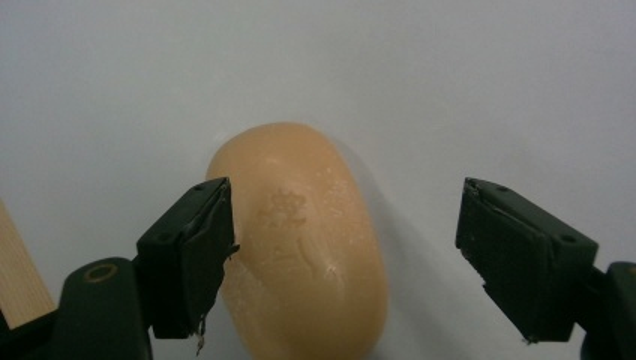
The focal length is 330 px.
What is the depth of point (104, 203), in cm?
14.1
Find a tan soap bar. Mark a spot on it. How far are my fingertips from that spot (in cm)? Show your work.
Where the fingertips would meet: at (343, 198), depth ≈ 11.2 cm
Tan soap bar: at (303, 290), depth ≈ 10.9 cm
Forward = object depth - fingertip depth = 10.9 - 11.2 = -0.3 cm
Right of the fingertips ≈ -1.3 cm
Down from the fingertips ≈ 3.0 cm
Straight-line distance = √(forward² + right² + down²) = √((-0.3)² + (-1.3)² + 3.0²) = 3.3 cm
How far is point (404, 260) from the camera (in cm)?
13.3
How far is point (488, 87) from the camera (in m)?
0.153
